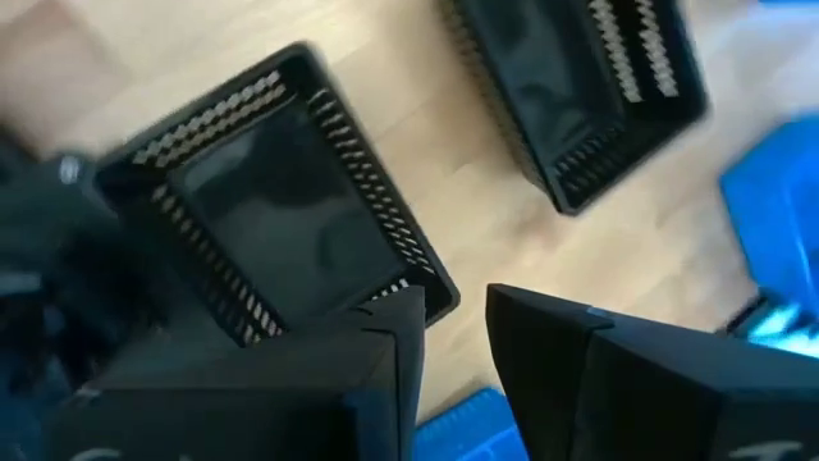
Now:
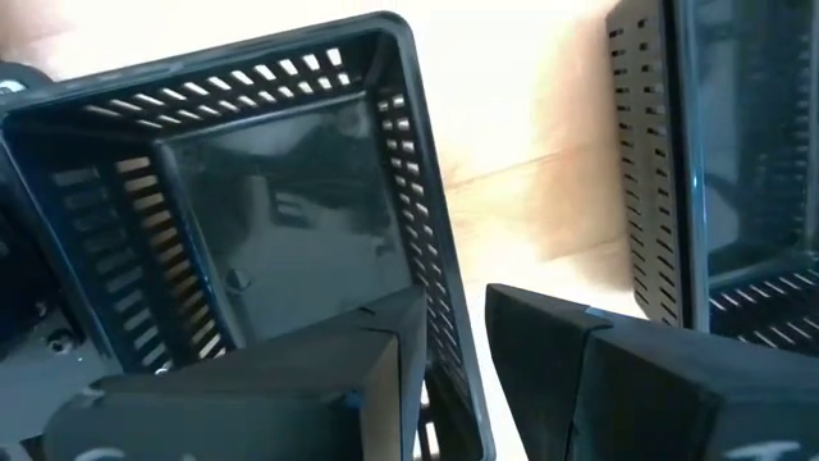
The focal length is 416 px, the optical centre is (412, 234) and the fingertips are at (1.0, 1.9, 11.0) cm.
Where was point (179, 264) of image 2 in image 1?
[210, 252]
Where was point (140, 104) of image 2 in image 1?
[155, 149]
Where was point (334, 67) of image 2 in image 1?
[274, 83]
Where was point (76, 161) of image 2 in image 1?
[133, 194]
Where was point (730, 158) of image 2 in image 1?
[558, 70]
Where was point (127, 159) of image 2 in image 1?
[156, 188]
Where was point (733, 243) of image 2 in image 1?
[574, 125]
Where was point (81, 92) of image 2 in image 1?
[122, 153]
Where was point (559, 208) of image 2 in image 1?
[450, 133]
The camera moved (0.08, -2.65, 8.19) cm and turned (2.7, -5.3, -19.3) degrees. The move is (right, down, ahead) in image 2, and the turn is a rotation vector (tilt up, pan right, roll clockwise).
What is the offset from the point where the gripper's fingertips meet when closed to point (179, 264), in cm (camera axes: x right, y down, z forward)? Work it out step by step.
Same point in image 1: (210, 252)
Lens distortion: small
Without the rotation = (210, 252) rotated by (-2.7, 5.3, 19.3) degrees = (257, 211)
Shift in x = 257 − 179 = 78 px
Pixels from centre = 257 − 412 = -155 px
Depth = (focal length × move right − pixels from centre × move ahead) ÷ shift = (416 × 0.08 − (-155) × 8.19) ÷ 78 = (33.28 − (-1269.45)) ÷ 78 = 1302.73 ÷ 78 = 16.7 cm
Right of the camera = (x − centre x) × depth ÷ focal length = (179 − 412) × 16.7 ÷ 416 = -9.4 cm
Down from the camera = (y − centre y) × depth ÷ focal length = (264 − 234) × 16.7 ÷ 416 = 1.2 cm
Offset = (right, down, depth) − fingertips = (-9.4, 1.2, 16.7) − (1.0, 1.9, 11.0) = (-10.4, -0.7, 5.7) cm
Between the fingers? no
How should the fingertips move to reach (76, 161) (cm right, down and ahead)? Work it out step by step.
Same point in image 1: (133, 194)
Lens distortion: small
Without the rotation = (133, 194) rotated by (-2.7, 5.3, 19.3) degrees = (210, 137)
Shift in x = 210 − 76 = 134 px
Pixels from centre = 210 − 412 = -202 px
Depth = (focal length × move right − pixels from centre × move ahead) ÷ shift = (416 × 0.08 − (-202) × 8.19) ÷ 134 = (33.28 − (-1654.38)) ÷ 134 = 1687.66 ÷ 134 = 12.6 cm
Right of the camera ≈ -10.4 cm
Down from the camera ≈ -2.2 cm
Offset = (right, down, depth) − fingertips = (-10.4, -2.2, 12.6) − (1.0, 1.9, 11.0) = (-11.4, -4.1, 1.6) cm
Between the fingers? no
